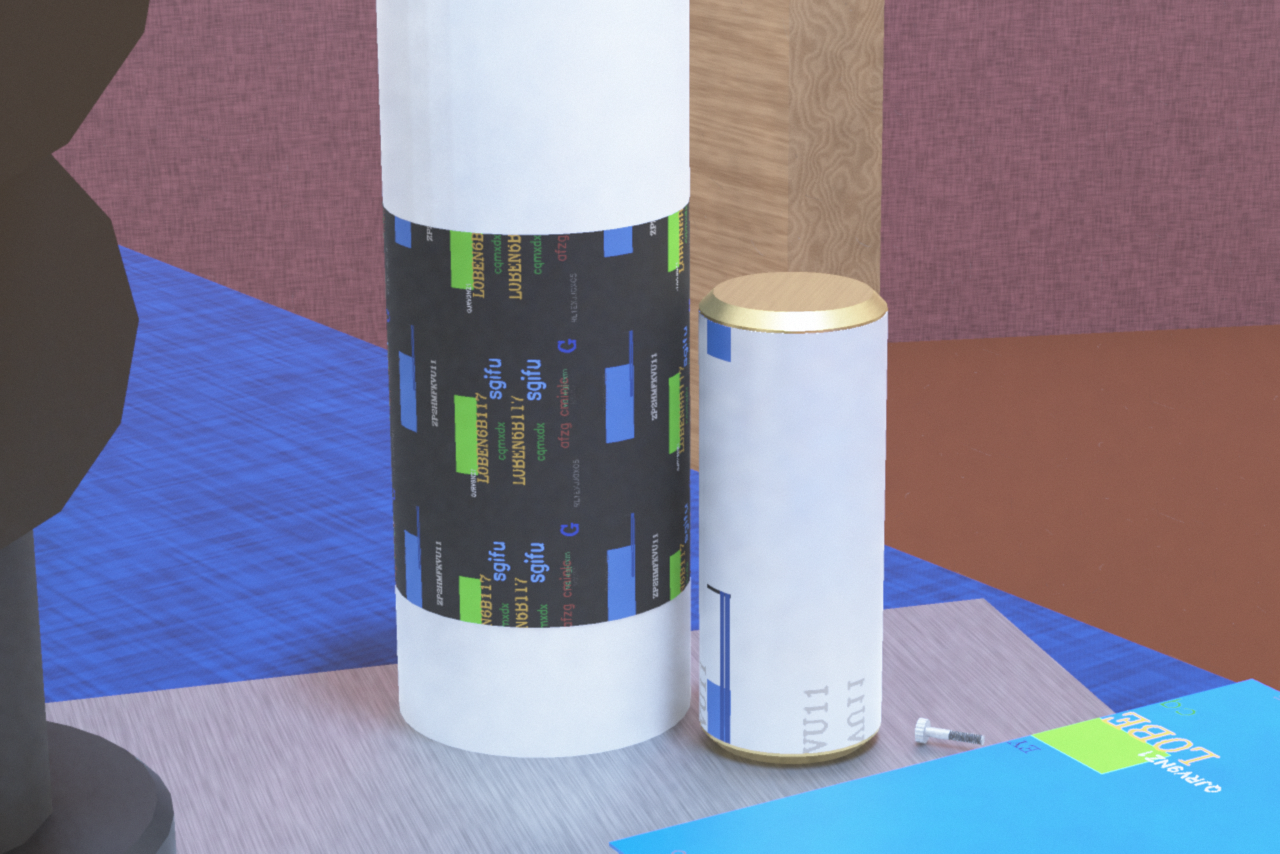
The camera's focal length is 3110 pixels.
Measured along its longest side, the can is about 14 cm.
Measured across, the can comes to 5 cm.
Straight-line distance, the bolt at 946,734 to the can at 791,515: 9 cm.
